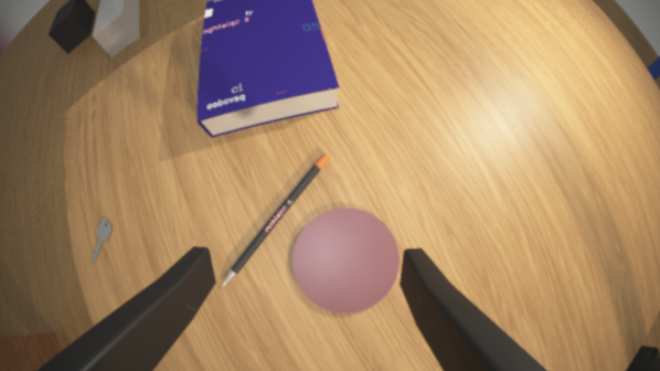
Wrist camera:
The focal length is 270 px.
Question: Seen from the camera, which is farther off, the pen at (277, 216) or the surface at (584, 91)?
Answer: the surface at (584, 91)

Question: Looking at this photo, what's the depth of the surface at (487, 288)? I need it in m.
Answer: approx. 0.202 meters

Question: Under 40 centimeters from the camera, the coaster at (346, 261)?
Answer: yes

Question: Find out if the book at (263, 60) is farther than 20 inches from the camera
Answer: no

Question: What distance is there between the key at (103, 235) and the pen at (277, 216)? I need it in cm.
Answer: approx. 20.2 centimeters

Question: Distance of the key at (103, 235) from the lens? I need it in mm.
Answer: approx. 217 millimeters

